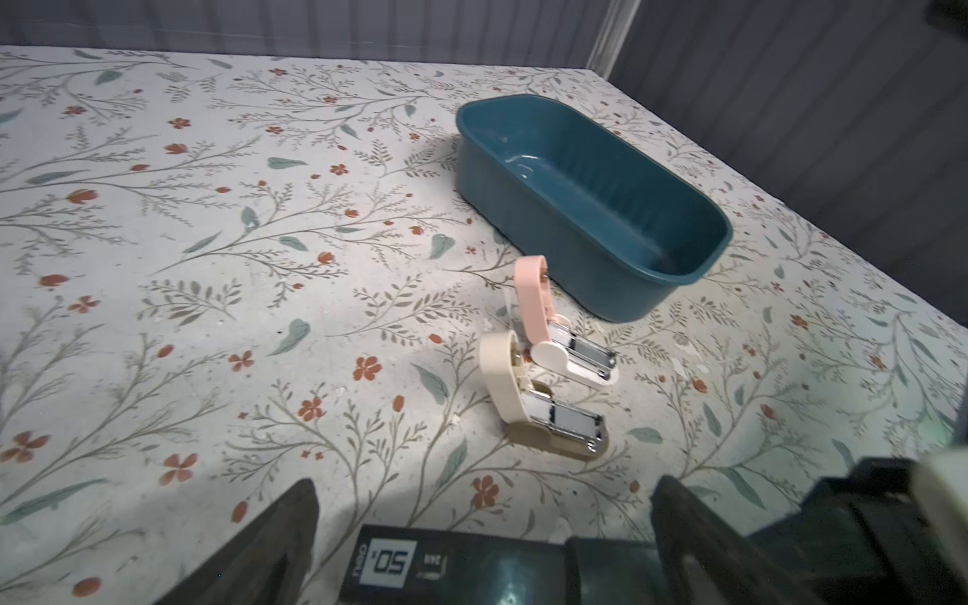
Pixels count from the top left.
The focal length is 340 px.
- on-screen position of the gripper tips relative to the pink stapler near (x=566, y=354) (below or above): Below.
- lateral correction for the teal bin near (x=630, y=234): Right.
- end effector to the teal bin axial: 293mm.
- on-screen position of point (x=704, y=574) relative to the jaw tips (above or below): Below.
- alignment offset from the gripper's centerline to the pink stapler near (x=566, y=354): 56mm right / 42mm down.
